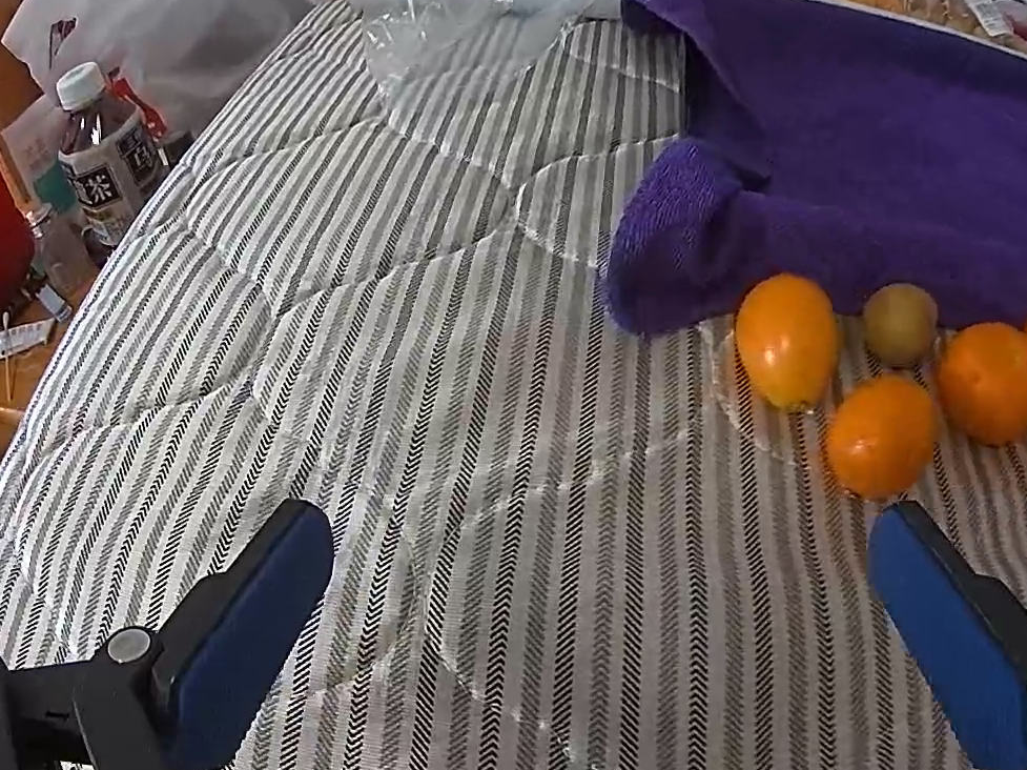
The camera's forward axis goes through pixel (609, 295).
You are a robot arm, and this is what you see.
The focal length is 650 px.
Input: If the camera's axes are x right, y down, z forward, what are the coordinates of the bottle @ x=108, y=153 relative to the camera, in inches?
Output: (-11.2, -3.8, 11.1)
